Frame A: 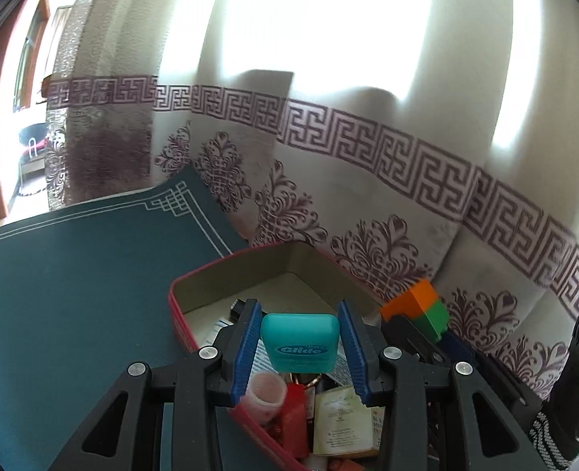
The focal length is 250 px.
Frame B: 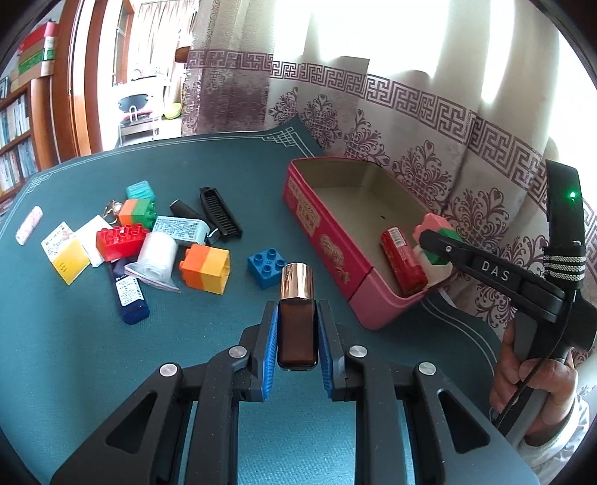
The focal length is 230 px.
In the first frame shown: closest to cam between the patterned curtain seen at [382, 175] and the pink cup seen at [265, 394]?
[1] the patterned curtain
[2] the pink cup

[2] the pink cup

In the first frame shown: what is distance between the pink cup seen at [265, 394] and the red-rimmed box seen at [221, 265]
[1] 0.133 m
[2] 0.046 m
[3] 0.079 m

[1] 0.133 m

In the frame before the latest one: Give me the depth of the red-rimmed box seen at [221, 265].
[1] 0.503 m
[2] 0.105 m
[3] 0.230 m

[3] 0.230 m

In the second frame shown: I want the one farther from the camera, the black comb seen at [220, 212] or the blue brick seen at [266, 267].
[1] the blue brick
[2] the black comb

[2] the black comb

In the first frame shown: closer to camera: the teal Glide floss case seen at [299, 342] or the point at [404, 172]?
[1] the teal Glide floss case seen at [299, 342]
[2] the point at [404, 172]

[1] the teal Glide floss case seen at [299, 342]

